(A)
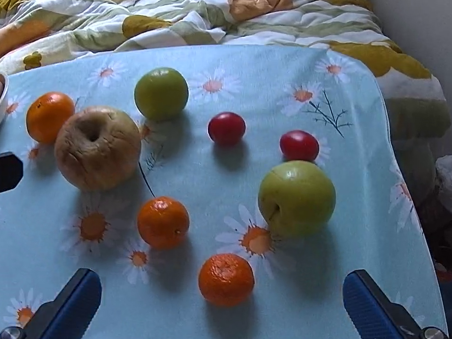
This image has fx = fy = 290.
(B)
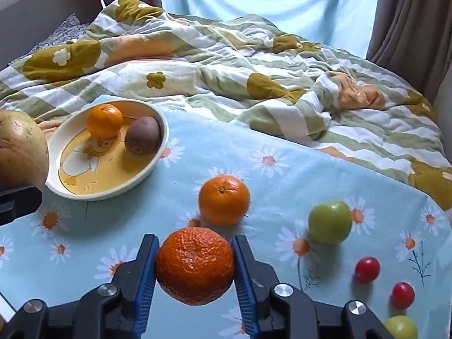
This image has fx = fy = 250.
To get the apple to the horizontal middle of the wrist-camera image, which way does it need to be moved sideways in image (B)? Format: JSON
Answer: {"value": "right"}
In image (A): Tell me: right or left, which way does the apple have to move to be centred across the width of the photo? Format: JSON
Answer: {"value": "left"}
